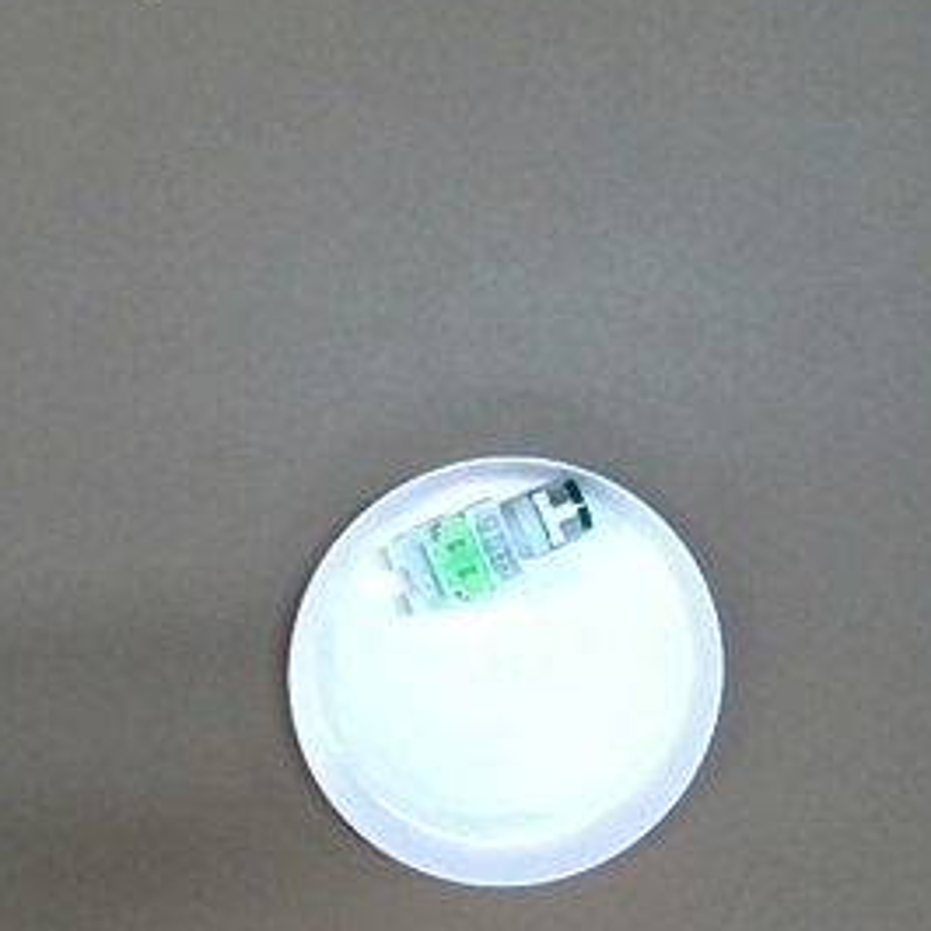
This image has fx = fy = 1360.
**Question:** To reach the grey-green switch, which vertical direction in the picture must the pink plate at (512, 754) travel?
**Answer:** up

**Question:** From this view, does the pink plate at (512, 754) appear narrower than 9 centimeters?
**Answer:** no

